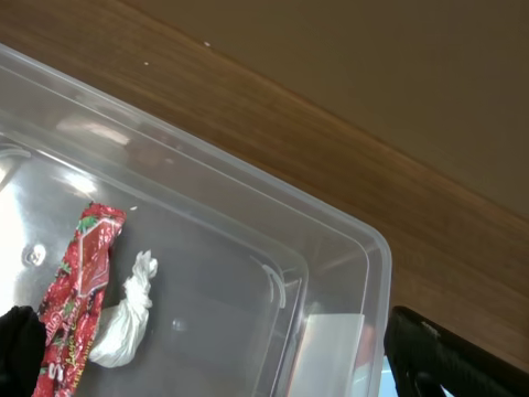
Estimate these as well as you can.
Input: Could you estimate how far the white label at x=331, y=342 is from the camera? A rough figure will do. Tell me briefly.
Output: Close to 24 centimetres.
Input: Where do I need to move, side to side and up and down, to be pointing at the white label at x=331, y=342? A rough figure will do. Answer in a sentence.
Output: Adjust 8 centimetres right and 12 centimetres down.
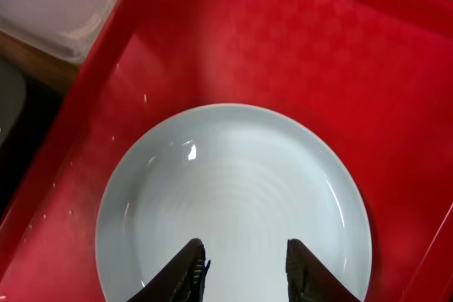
Input: Could you estimate how far the pale blue plate at x=230, y=203 is from the camera? A rough figure will do. Tell me briefly.
Output: Close to 20 centimetres.
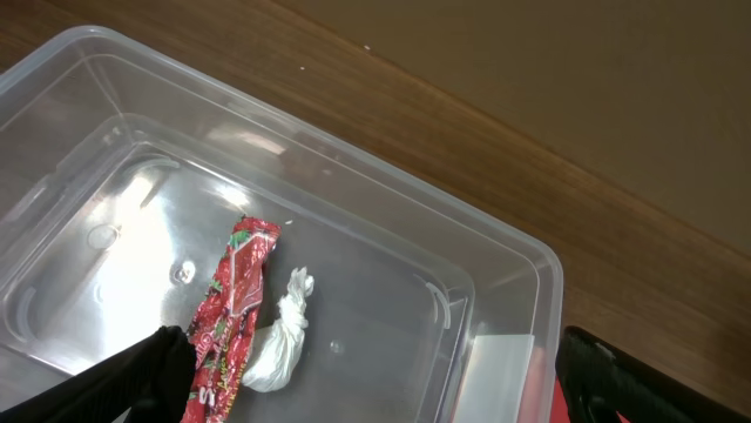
Input: Could you estimate how far the crumpled red wrapper at x=235, y=299 is from the camera? A rough figure will do. Tell me briefly.
Output: Close to 25 centimetres.
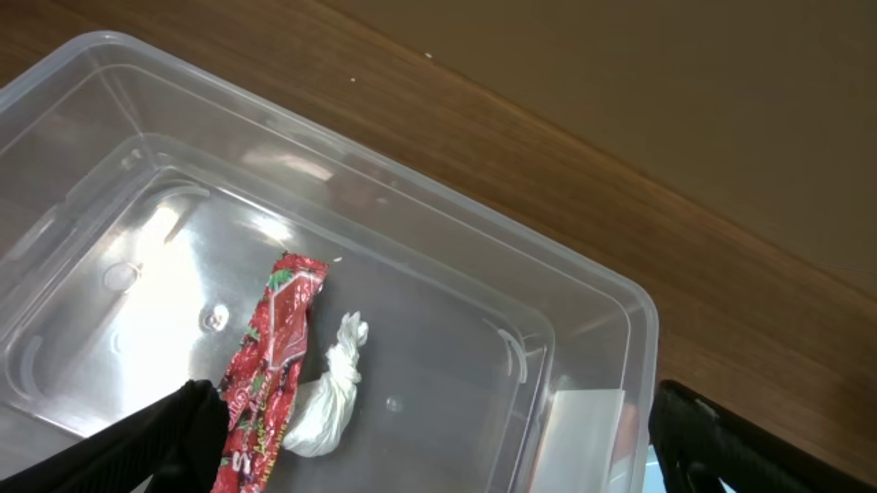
Input: Could you estimate how far the white scrap at x=329, y=397 is from the camera? A rough figure will do. Tell me briefly.
Output: Close to 24 centimetres.
